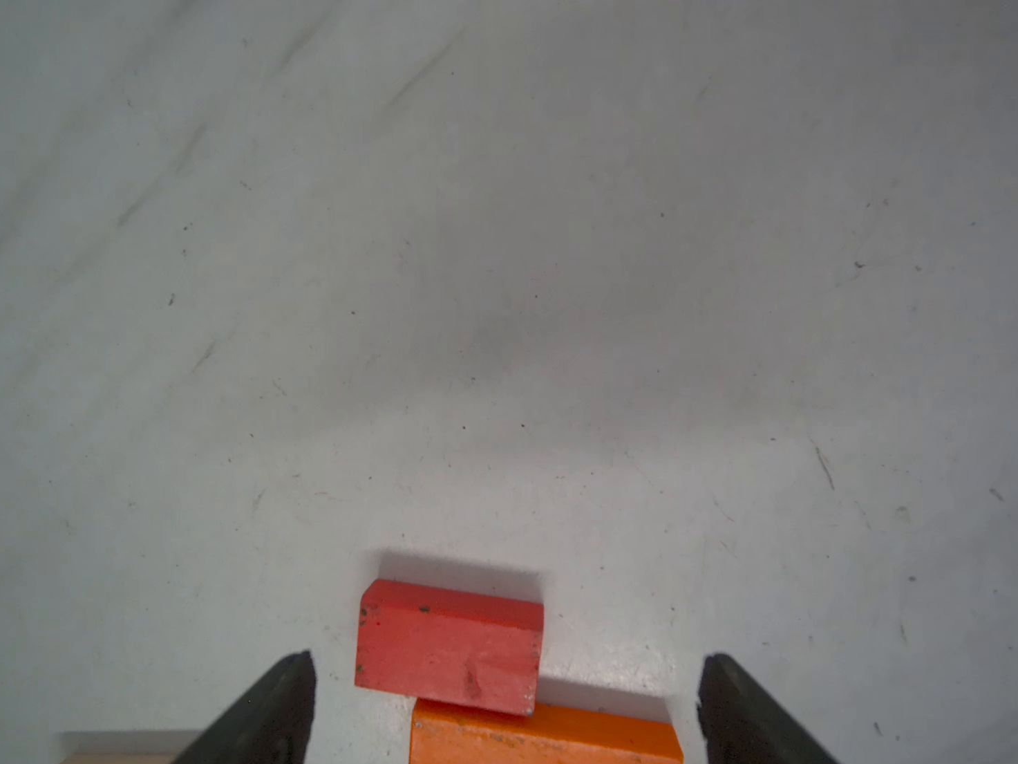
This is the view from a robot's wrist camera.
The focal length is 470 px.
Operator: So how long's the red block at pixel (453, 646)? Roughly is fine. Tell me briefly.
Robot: close to 6 centimetres
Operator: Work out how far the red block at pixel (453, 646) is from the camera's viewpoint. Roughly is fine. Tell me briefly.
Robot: Its depth is about 15 centimetres.
